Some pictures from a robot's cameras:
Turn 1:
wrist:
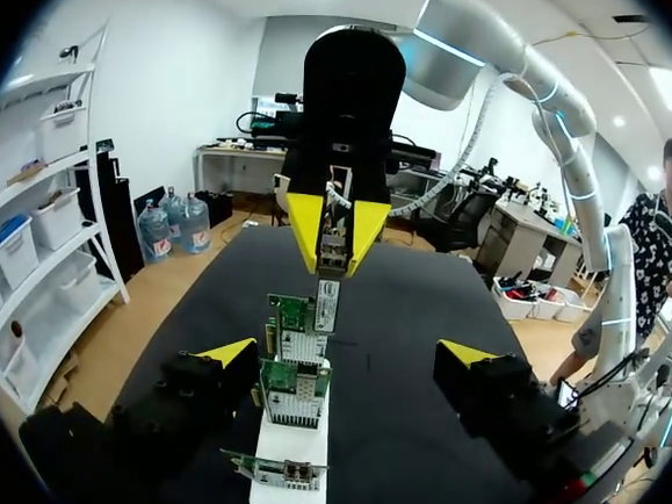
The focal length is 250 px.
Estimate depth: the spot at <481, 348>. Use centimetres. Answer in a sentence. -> It's roughly 38 cm from the lens.
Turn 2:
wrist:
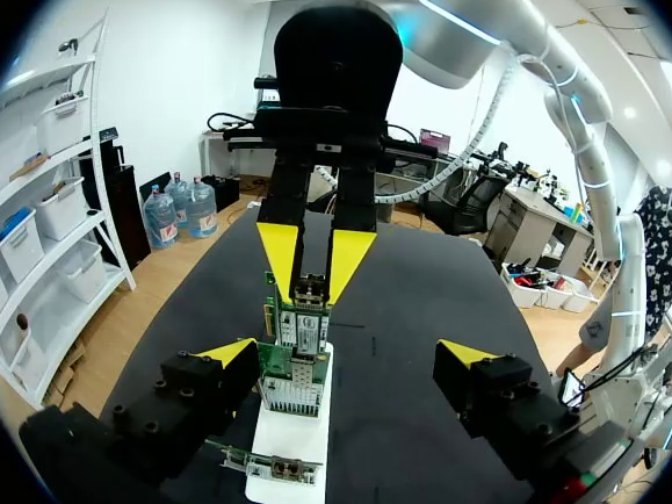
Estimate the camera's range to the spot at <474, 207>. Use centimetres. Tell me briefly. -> Close to 164 cm.
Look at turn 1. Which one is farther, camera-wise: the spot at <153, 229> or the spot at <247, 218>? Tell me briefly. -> The spot at <247, 218>, I'd say.
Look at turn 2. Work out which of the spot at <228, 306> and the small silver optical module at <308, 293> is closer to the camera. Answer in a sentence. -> The closer one is the small silver optical module at <308, 293>.
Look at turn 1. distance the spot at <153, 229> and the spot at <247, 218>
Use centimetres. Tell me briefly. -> roughly 114 cm
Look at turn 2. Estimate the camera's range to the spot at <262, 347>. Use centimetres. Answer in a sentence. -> The spot at <262, 347> sits about 15 cm away.
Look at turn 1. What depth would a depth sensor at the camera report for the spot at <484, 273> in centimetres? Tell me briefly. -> About 174 cm from the camera.
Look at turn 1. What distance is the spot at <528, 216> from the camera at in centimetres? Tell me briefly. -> Looks like 176 cm.
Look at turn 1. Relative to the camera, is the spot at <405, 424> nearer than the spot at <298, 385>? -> Nope.
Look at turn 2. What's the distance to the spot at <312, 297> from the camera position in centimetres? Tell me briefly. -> 13 cm from the camera.
